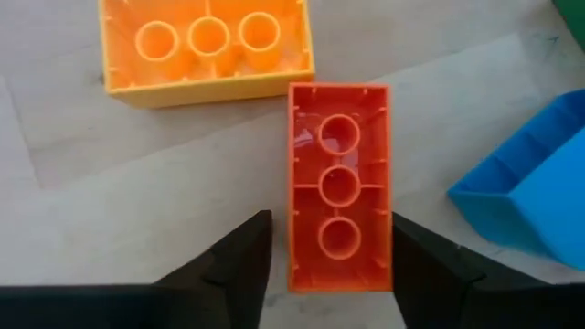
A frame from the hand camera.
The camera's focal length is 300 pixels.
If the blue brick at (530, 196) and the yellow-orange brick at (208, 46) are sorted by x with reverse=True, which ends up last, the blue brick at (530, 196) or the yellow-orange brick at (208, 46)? the yellow-orange brick
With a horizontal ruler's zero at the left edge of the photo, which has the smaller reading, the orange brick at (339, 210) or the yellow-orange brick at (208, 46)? the yellow-orange brick
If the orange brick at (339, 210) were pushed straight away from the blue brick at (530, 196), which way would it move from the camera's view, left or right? left
